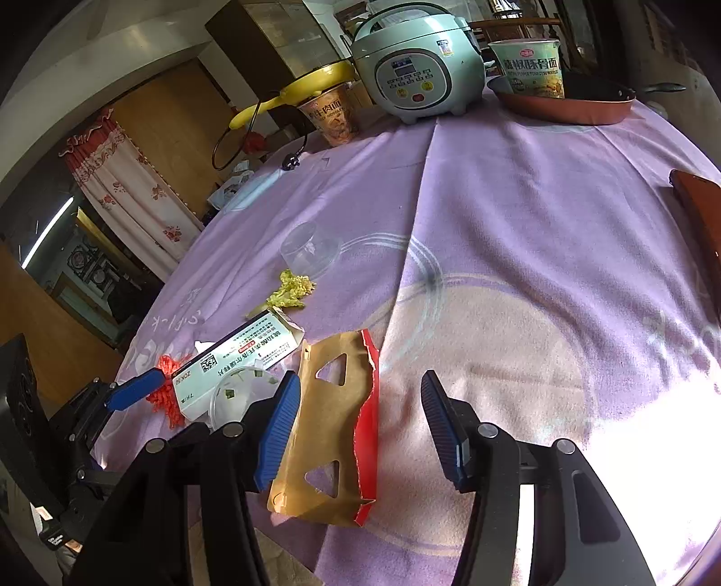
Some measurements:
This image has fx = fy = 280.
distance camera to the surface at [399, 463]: 0.122 meters
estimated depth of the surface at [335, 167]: 0.400 meters
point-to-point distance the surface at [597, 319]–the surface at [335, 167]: 0.406 meters
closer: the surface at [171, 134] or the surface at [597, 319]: the surface at [597, 319]
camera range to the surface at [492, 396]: 0.121 meters
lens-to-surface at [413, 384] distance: 0.145 meters
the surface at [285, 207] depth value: 0.384 meters
